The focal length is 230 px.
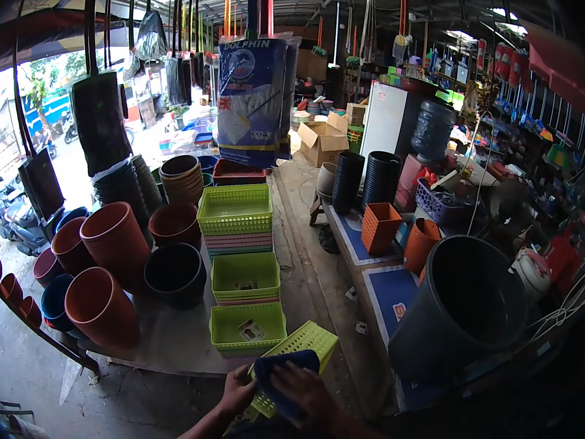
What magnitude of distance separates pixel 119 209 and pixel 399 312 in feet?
5.035

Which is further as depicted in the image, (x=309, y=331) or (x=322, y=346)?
(x=309, y=331)

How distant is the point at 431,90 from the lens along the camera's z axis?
1.305 meters

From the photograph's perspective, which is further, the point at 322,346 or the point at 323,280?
the point at 323,280

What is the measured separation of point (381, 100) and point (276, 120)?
59.20 inches

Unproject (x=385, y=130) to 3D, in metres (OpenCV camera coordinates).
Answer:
(0.768, -0.728, 1.636)

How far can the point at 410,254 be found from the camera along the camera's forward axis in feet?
3.970

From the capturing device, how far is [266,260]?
91.2 cm

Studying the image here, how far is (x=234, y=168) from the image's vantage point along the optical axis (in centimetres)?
178.8

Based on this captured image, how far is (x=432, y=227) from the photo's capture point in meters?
1.126

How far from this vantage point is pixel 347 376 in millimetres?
1201

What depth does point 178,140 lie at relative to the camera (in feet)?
8.058

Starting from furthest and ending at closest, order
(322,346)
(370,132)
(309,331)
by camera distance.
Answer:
(370,132) → (309,331) → (322,346)

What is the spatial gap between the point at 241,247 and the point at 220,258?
111 millimetres

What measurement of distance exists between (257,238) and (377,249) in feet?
2.777

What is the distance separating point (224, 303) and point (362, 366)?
1.100m

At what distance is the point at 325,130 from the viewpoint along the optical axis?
3.640m

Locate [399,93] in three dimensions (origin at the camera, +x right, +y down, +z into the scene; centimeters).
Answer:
(78.8, -90.5, 131.4)

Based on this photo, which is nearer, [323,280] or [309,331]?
[309,331]

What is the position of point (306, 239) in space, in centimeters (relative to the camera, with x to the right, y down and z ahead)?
(13.8, 19.5, 224.1)

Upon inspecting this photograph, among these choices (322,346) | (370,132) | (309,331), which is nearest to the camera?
(322,346)

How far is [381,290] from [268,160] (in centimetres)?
105.4

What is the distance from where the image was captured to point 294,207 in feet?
8.696
